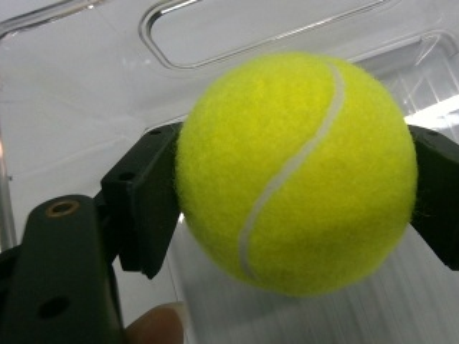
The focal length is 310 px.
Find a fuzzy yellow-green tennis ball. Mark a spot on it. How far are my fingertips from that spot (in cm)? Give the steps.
Where the fingertips would meet: pixel (283, 158), depth ~ 10.8 cm
Fuzzy yellow-green tennis ball: pixel (296, 172), depth ~ 7.3 cm
Ahead = object depth - fingertip depth = 7.3 - 10.8 = -3.5 cm
Right of the fingertips ~ 0.2 cm
Down from the fingertips ~ 0.5 cm
Distance = sqrt(ahead**2 + right**2 + down**2) = sqrt((-3.5)**2 + 0.2**2 + 0.5**2) = 3.5 cm
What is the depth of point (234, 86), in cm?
8.4
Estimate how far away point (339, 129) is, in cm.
7.5
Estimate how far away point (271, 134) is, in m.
0.075
